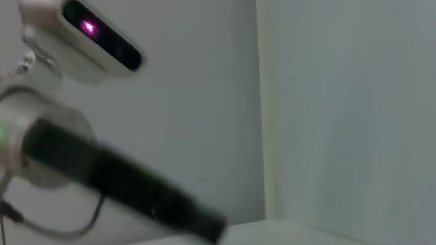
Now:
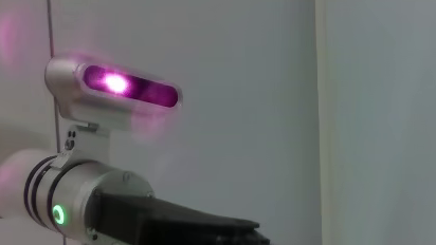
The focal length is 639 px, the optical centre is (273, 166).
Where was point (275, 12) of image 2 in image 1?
out of view
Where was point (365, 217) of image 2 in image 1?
[306, 151]
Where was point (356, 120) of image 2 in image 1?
[296, 55]
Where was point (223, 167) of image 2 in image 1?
[163, 104]
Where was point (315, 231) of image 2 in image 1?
[258, 168]
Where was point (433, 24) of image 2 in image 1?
out of view
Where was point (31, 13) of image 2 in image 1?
out of view
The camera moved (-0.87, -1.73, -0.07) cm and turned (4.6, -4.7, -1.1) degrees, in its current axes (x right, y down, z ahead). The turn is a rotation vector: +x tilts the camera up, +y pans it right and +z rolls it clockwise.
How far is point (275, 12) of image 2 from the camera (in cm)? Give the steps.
In image 1: out of view, so can't triangulate
Estimated depth ≈ 87.8 cm
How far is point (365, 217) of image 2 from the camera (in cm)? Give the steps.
In image 1: (306, 151)
Lens distortion: small
Without the rotation = (306, 151) rotated by (-4.6, 4.7, 1.1) degrees = (359, 204)
Parallax in y = 204 - 217 = -13 px
Pixels from centre = 204 - 166 = 38 px
Depth = (focal length × move down - pixels from centre × move ahead) / parallax = (639 × (-1.73) - 38 × (-0.07)) / (-13) = (-1105.47 - (-2.66)) / (-13) = -1102.81 / (-13) = 84.8 cm
